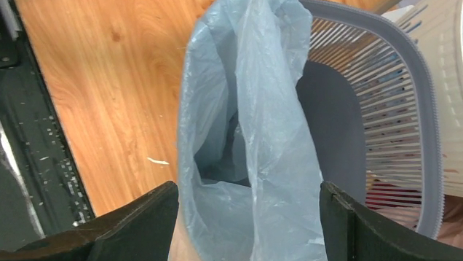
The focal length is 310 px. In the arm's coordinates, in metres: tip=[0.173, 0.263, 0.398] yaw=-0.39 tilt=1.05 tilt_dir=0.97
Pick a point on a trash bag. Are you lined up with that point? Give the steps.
Trash bag: pixel (251, 60)
Going straight down, the gripper lands at: (203, 189)
Gap right in the image ≈ 0.018 m
Gap up in the image ≈ 0.085 m
Image right, in the arm's axes = (cos(yaw), sin(yaw)) = (cos(-0.39), sin(-0.39)) = (0.925, -0.380)
Image up, in the arm's axes = (-sin(yaw), cos(yaw)) = (0.380, 0.925)
Move = gap right × image right + gap up × image up = 0.018 × (0.925, -0.380) + 0.085 × (0.380, 0.925) = (0.049, 0.072) m
Target = tip + move = (0.173, 0.263) + (0.049, 0.072) = (0.222, 0.335) m
Length of the move = √(0.049² + 0.072²) = 0.087 m
Lined up (within 0.02 m)? 0.087 ≥ 0.02, so no
